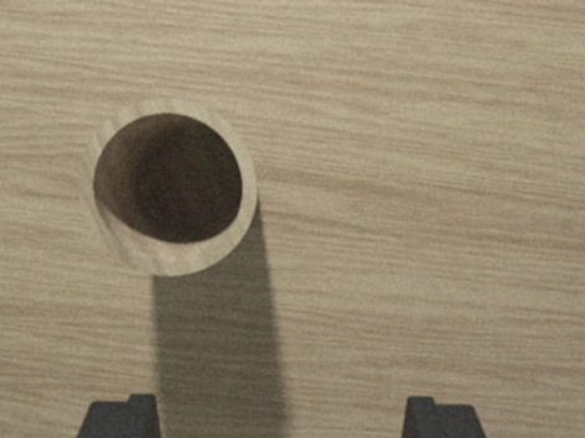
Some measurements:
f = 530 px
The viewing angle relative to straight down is 7 degrees.
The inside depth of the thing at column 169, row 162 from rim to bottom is 8.3 cm.
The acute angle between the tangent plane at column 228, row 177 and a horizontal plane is 0 degrees.
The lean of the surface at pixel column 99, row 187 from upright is 0 degrees.
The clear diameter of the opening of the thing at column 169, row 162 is 4.1 cm.
